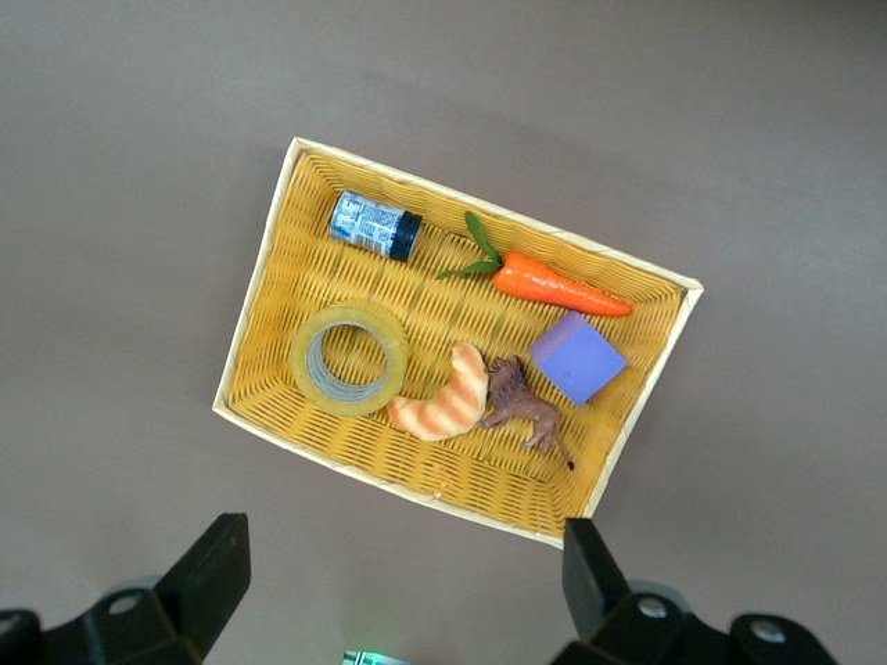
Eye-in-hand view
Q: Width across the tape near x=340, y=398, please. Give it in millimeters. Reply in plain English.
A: In reality, the tape near x=340, y=398 is 112 mm wide.
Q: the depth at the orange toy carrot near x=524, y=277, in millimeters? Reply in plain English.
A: The orange toy carrot near x=524, y=277 lies at roughly 508 mm from the camera.
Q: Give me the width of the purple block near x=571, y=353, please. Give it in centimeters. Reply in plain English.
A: Edge to edge, the purple block near x=571, y=353 spans 7.3 cm.
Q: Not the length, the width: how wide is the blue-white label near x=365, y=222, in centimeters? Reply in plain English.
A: A grasp on the blue-white label near x=365, y=222 requires a jaw opening of about 4.2 cm.
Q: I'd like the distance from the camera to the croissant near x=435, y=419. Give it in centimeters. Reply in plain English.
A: Seen from the camera, the croissant near x=435, y=419 lies at a depth of 54.3 cm.
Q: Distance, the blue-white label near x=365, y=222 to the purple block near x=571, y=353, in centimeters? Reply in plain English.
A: distance from the blue-white label near x=365, y=222 to the purple block near x=571, y=353 is roughly 22.4 cm
